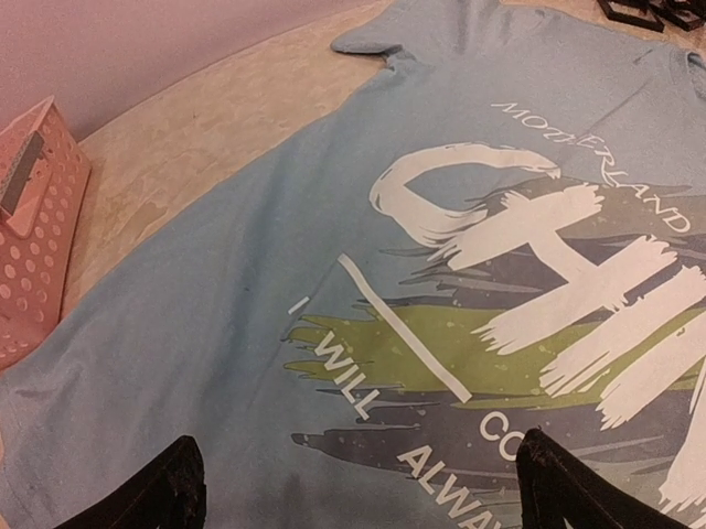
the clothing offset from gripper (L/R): right by 0.064 m
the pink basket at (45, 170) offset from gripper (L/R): left by 0.233 m
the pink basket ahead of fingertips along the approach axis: 0.172 m
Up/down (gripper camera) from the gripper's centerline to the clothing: up
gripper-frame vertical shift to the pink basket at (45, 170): up by 0.053 m
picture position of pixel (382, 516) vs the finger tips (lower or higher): lower
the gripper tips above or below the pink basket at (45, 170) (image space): below
